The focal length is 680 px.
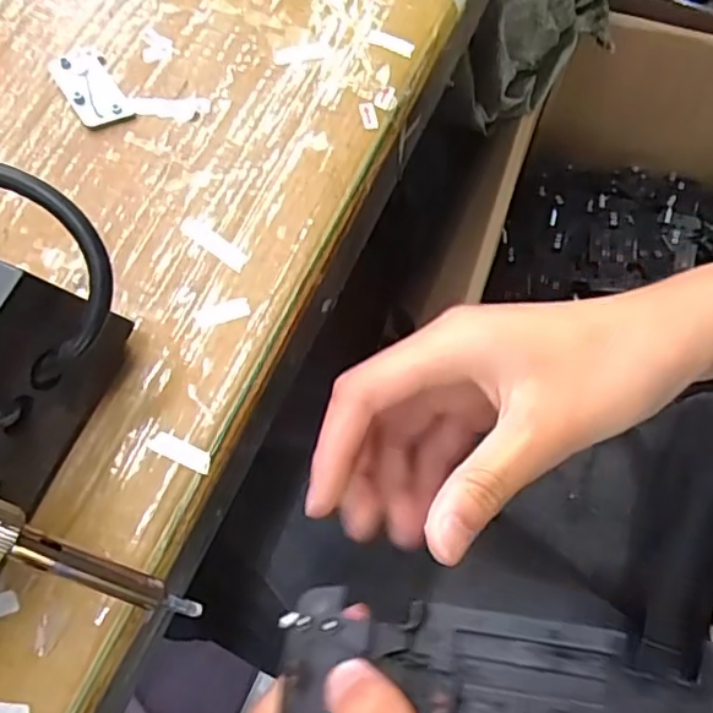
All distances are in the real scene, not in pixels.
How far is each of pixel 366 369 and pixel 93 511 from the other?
0.299 ft

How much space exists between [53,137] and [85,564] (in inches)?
5.97

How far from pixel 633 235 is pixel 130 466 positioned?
67.6cm

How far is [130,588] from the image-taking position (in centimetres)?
16.9

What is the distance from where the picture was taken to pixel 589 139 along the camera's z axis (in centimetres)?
90.2

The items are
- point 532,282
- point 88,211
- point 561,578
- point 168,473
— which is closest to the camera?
point 168,473

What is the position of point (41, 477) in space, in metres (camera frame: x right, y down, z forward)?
(-0.087, 0.033, 0.189)

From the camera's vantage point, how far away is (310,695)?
20.0 centimetres

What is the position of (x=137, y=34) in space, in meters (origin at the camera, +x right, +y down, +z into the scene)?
(-0.081, -0.118, 0.252)

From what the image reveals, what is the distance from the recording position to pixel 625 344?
21.0 cm

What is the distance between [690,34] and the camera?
0.75 m

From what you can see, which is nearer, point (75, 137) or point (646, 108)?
point (75, 137)

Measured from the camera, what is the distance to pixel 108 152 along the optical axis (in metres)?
0.24

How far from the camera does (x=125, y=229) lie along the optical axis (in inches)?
8.91

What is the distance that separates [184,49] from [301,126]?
0.181 feet

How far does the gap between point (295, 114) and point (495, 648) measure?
0.18m

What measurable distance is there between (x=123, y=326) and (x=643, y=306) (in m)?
0.16

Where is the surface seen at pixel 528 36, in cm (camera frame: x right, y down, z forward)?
(16.5, -30.8, 65.7)

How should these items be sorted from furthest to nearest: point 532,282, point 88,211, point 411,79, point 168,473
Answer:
point 532,282 > point 411,79 > point 88,211 > point 168,473

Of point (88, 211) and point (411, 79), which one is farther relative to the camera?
point (411, 79)

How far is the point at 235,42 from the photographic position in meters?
0.25

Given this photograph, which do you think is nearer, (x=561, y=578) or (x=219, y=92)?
(x=219, y=92)

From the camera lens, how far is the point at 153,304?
0.22 meters
